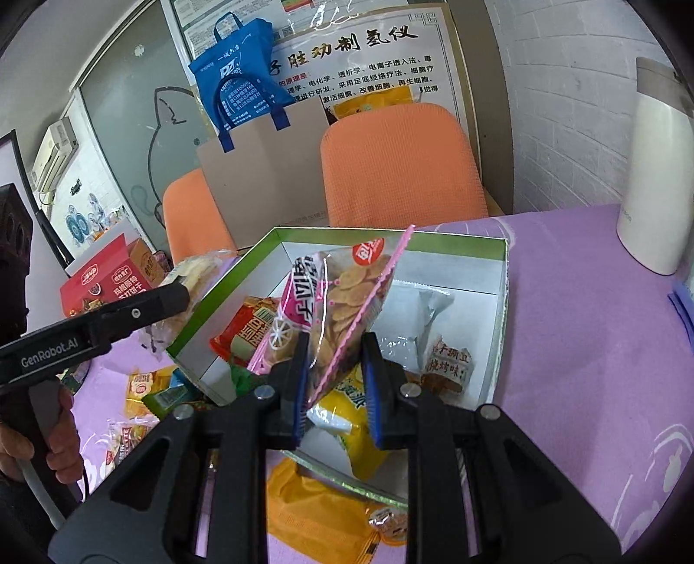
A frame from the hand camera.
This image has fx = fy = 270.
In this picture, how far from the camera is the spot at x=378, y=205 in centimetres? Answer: About 57.9 centimetres
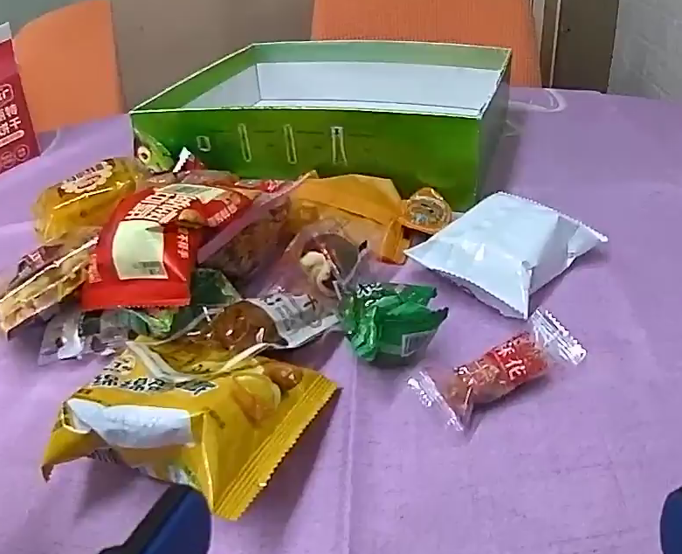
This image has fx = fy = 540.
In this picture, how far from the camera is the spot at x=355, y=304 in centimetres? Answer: About 23.3 centimetres
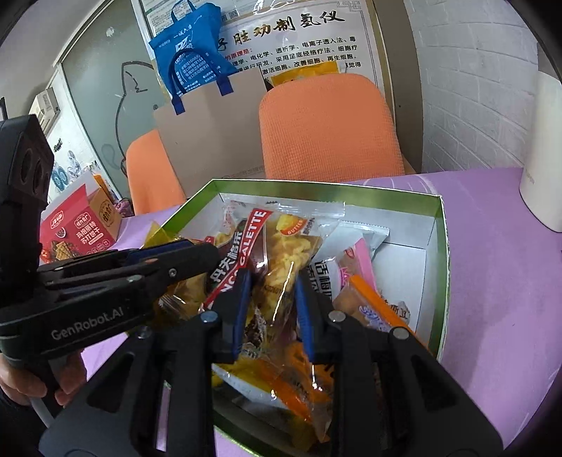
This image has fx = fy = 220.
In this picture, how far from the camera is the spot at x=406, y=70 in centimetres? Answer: About 54.9 centimetres
